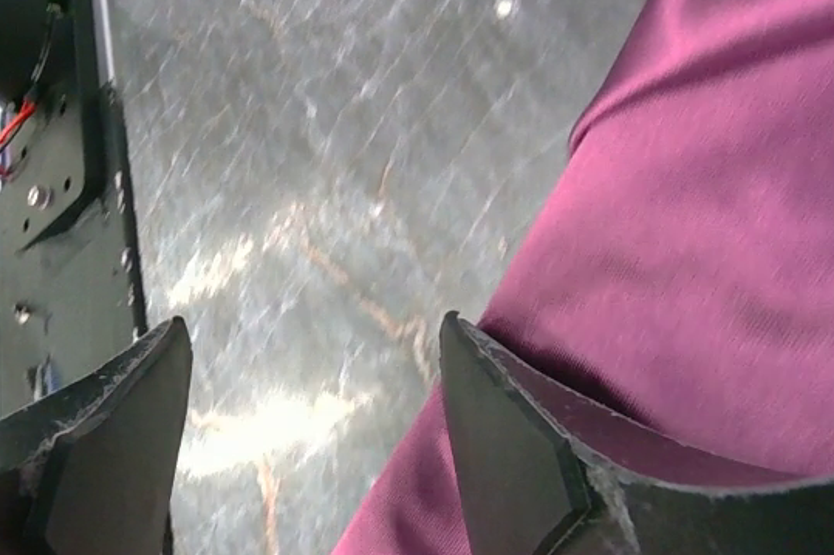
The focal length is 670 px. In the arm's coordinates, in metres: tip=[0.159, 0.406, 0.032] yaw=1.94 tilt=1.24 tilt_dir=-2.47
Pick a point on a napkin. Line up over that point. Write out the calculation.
Napkin: at (783, 194)
Going straight down, the gripper lands at: (386, 342)
Offset right in the picture ≈ 0.088 m
Offset up in the picture ≈ 0.017 m
Picture right, in the arm's axes = (cos(yaw), sin(yaw)) = (cos(1.94), sin(1.94)) = (-0.361, 0.933)
Picture up, in the arm's axes = (-sin(yaw), cos(yaw)) = (-0.933, -0.361)
Move = offset right × picture right + offset up × picture up = 0.088 × (-0.361, 0.933) + 0.017 × (-0.933, -0.361) = (-0.048, 0.076) m
Goal = tip + move = (0.159, 0.406) + (-0.048, 0.076) = (0.111, 0.482) m
Length of the move = √((-0.048)² + 0.076²) = 0.090 m
Already lined up (within 0.02 m)? 0.090 ≥ 0.02, so no
